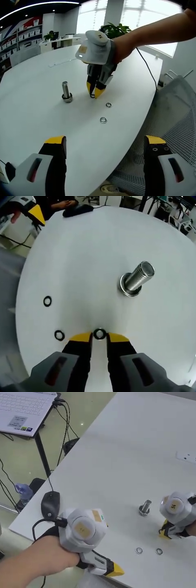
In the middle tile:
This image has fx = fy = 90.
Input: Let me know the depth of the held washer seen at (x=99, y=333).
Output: That's 11.9cm.
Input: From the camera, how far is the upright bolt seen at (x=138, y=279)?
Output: The upright bolt seen at (x=138, y=279) sits about 8.5cm away.
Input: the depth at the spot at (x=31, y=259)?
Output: Somewhere near 15.2cm.
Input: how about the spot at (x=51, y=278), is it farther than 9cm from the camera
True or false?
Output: true
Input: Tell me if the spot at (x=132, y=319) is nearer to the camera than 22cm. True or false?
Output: true
